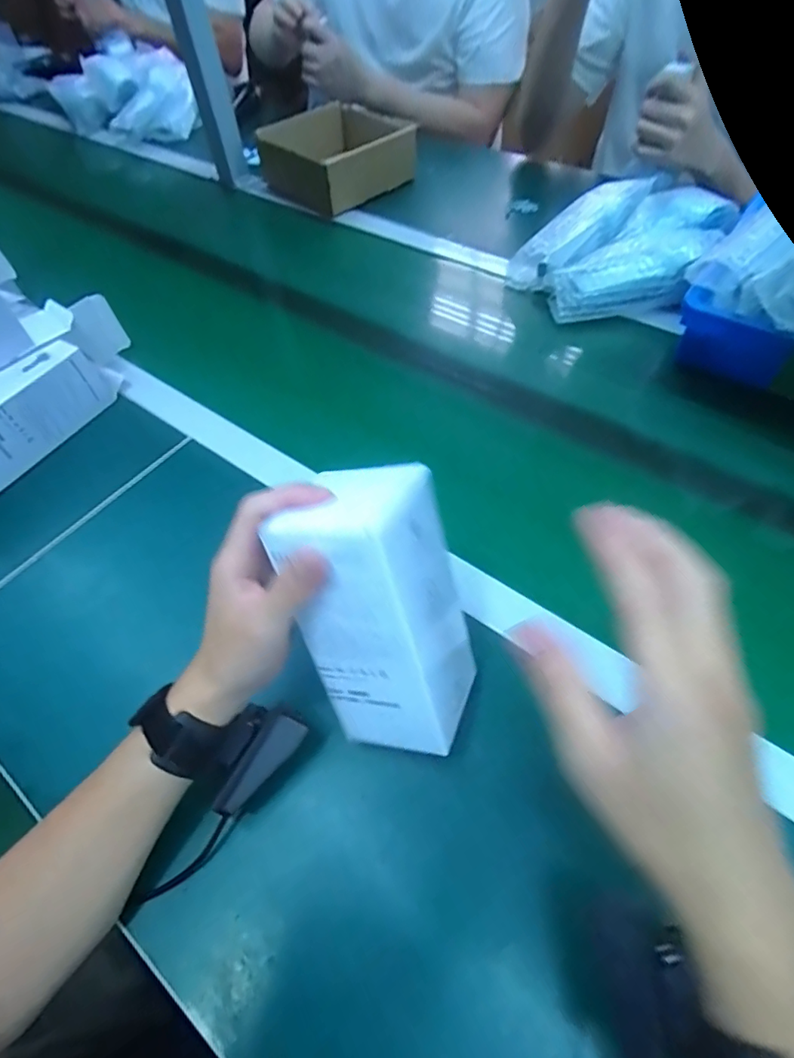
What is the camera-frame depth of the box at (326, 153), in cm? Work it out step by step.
Opposite edges: (257, 149), (417, 149)
True span parallel to the image plane ≈ 27.6 cm
Apparent span = 417 - 257 = 160 px
Focal length ≈ 510 px
Depth = focal length * true span / apparent span = 510 * 27.6 / 160 = 88.0 cm
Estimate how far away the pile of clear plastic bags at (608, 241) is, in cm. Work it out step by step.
Opposite edges: (505, 280), (738, 208)
True span parallel to the image plane ≈ 30.6 cm
Apparent span = sqrt((738 - 505)^2 + (280 - 208)^2) = 244 px
Depth = focal length * true span / apparent span = 510 * 30.6 / 244 = 64.0 cm
